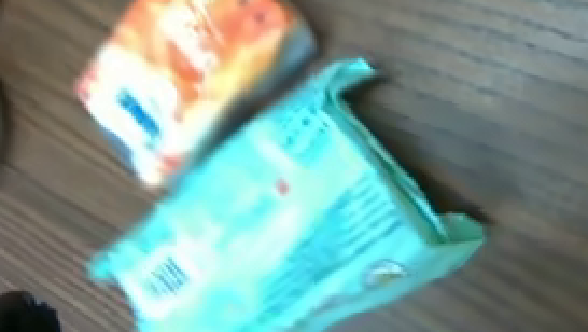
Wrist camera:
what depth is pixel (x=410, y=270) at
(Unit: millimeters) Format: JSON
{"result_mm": 206}
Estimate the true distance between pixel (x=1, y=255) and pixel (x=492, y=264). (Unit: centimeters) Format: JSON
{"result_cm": 19.3}
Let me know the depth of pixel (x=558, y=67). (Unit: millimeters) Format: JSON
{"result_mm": 208}
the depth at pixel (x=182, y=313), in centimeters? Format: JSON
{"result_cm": 23.6}
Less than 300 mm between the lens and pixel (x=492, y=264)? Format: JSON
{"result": true}
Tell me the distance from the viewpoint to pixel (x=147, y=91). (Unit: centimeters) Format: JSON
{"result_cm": 23.2}
